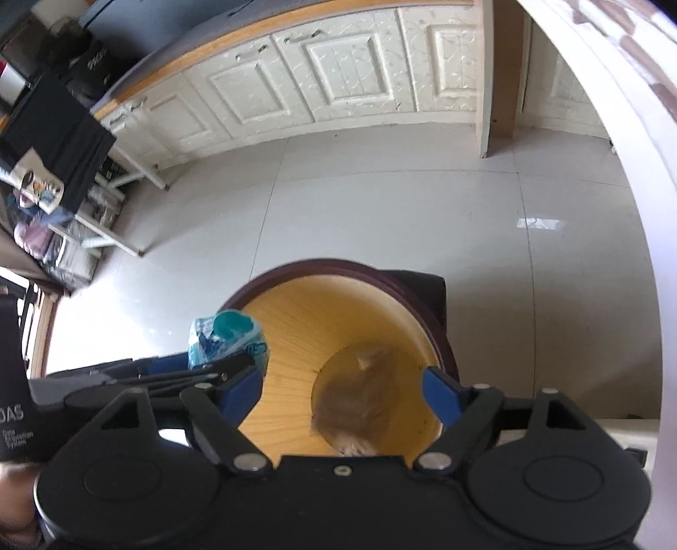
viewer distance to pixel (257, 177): 105.1 centimeters
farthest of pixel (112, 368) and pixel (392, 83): Pixel (392, 83)
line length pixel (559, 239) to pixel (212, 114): 120.0 centimeters
